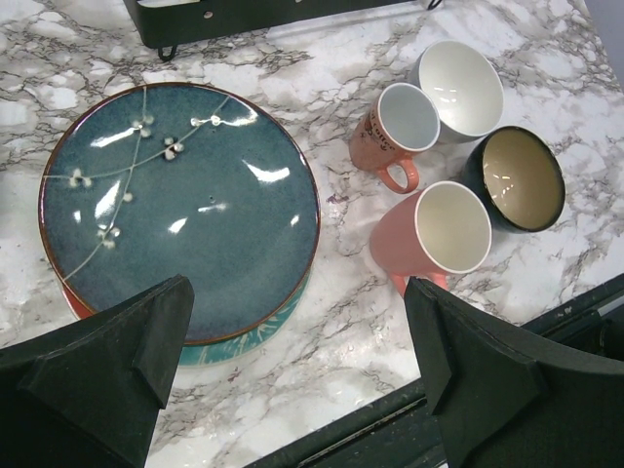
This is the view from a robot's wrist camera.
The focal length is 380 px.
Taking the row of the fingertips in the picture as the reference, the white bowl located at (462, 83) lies above it.
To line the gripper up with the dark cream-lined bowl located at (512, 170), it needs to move 25 centimetres right.
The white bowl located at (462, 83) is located 42 centimetres from the end effector's fingertips.
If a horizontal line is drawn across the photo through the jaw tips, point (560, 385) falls below it.
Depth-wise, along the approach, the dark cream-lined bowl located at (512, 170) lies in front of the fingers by 28 centimetres.
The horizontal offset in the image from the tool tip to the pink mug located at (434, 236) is 13 centimetres right.
